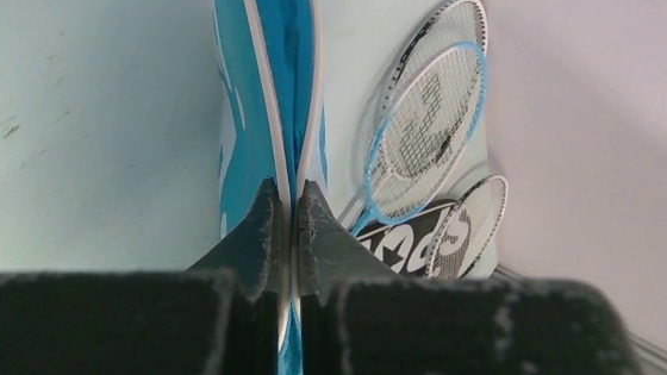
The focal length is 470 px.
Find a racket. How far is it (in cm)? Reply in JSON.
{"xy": [421, 139], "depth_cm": 56.6}
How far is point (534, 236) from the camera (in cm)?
86.8
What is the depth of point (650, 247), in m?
0.68
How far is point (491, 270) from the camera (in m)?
1.01
